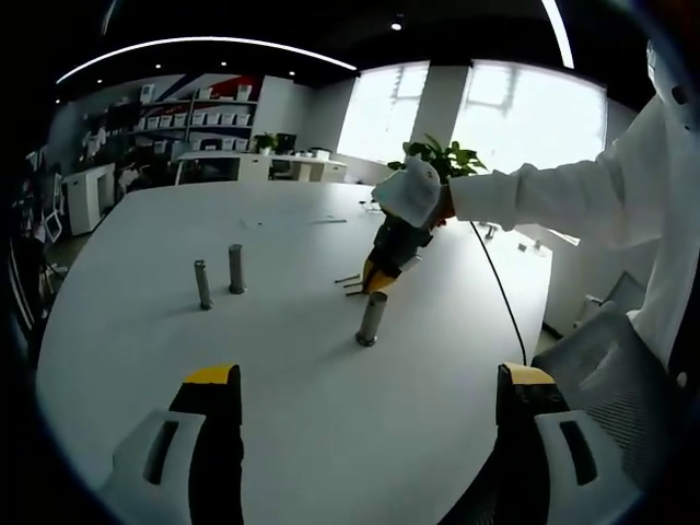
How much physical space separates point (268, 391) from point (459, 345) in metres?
0.250

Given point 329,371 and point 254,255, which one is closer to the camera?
point 329,371

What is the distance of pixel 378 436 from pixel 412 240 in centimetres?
23.5

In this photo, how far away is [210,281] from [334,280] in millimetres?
195

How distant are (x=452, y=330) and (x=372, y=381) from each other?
0.527ft

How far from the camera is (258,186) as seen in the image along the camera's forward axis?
0.847 metres

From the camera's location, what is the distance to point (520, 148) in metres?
1.814

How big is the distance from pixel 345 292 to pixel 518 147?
2582 millimetres

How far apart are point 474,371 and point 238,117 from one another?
5.323m

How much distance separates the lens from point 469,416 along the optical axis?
0.190 meters

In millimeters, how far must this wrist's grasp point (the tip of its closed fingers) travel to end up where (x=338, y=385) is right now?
109

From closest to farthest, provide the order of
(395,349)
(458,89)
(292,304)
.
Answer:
(395,349)
(292,304)
(458,89)

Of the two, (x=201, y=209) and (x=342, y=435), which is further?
(x=201, y=209)

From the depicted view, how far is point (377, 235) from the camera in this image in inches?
13.61

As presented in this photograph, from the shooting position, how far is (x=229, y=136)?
3.605 metres

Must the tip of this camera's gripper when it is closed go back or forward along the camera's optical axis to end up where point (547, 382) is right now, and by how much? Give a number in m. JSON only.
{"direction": "back", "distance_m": 0.045}

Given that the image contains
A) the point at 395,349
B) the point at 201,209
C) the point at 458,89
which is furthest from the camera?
the point at 458,89

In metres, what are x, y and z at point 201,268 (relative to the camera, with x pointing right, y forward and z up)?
(-0.182, 0.211, -0.002)

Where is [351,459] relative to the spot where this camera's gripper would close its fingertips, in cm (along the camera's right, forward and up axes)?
(-1.5, 2.2, -9.6)

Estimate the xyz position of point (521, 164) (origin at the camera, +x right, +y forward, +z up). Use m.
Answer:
(1.636, 1.859, 1.078)

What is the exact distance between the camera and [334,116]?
154.25 inches

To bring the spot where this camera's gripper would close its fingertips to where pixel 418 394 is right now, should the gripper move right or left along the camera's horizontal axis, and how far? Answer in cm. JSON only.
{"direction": "right", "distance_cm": 5.1}

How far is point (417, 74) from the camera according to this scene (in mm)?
2499

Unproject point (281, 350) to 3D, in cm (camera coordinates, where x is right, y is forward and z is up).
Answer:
(-8.9, 22.2, -8.8)

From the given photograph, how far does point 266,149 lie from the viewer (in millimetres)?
2717

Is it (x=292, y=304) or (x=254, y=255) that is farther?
(x=254, y=255)

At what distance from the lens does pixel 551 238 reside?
1.740 meters
